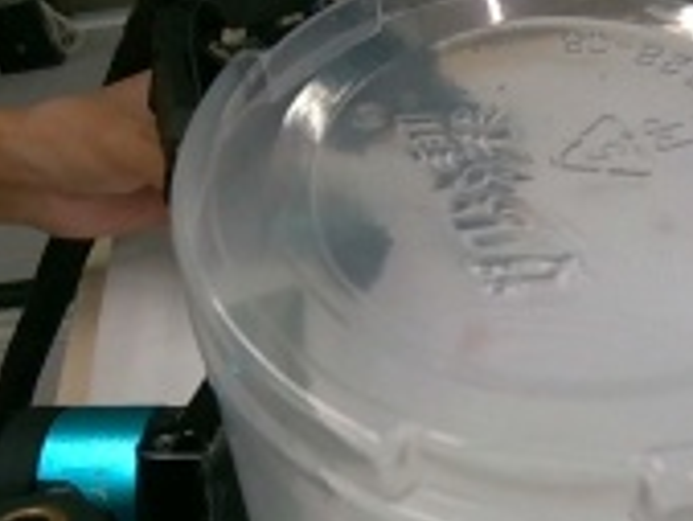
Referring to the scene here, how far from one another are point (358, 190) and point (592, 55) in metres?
0.03

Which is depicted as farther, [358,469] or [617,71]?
[617,71]

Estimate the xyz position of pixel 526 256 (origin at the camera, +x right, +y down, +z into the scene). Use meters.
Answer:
(0.015, 0.000, 0.073)

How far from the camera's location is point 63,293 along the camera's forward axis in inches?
16.99

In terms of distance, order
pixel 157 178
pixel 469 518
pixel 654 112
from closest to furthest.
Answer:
pixel 469 518 → pixel 654 112 → pixel 157 178

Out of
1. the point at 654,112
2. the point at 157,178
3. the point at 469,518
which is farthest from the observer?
the point at 157,178

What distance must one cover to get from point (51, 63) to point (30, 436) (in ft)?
8.40

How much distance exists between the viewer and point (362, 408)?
0.214ft

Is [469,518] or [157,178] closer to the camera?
[469,518]

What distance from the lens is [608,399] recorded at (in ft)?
0.21

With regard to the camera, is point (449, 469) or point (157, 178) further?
point (157, 178)

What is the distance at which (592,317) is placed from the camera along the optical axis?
2.70 inches

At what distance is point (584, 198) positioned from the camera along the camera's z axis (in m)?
0.08

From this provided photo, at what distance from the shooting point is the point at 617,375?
65 millimetres

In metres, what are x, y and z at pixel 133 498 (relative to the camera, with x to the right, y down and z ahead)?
(-0.019, 0.021, 0.081)

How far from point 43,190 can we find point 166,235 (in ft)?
0.26

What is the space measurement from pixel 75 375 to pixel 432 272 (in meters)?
0.30

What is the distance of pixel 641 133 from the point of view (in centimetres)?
8.0

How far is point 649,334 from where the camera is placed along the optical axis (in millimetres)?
67

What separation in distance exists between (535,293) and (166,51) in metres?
0.27

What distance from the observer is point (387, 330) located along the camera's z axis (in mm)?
70

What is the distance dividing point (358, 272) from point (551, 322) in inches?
0.64

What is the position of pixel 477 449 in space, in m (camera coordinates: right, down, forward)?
(0.009, 0.013, 0.062)
